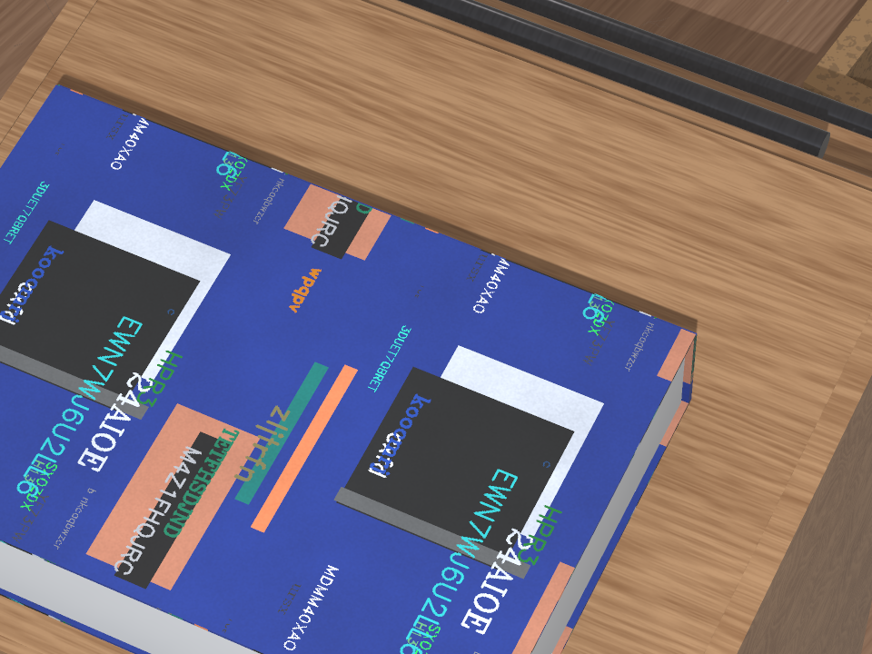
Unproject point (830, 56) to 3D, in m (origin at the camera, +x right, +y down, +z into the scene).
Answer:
(0.160, -0.110, 1.322)

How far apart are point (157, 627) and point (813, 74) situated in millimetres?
560

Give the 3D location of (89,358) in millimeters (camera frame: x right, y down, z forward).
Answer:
(-92, 8, 862)

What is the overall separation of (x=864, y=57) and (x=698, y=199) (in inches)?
16.52

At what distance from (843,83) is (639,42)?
0.210 metres

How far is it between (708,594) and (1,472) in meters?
0.188

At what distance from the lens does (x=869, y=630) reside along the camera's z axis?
1.267 meters

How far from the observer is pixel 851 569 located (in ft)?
3.366

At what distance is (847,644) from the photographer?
1.101m

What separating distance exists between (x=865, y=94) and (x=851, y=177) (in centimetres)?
37.7

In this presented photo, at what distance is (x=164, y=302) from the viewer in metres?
0.871

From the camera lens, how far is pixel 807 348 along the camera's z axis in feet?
2.952

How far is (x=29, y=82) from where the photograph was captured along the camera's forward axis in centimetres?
95.4

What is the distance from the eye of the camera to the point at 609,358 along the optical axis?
0.858 metres

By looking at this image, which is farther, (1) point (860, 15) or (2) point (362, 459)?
(1) point (860, 15)

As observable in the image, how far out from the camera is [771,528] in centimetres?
86.9

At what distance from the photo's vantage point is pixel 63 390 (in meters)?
0.857

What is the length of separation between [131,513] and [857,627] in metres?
0.357

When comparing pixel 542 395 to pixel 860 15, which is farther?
pixel 860 15

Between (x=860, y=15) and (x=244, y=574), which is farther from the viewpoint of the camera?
(x=860, y=15)

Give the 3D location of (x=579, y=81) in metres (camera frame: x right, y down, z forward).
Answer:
(0.042, -0.073, 0.962)
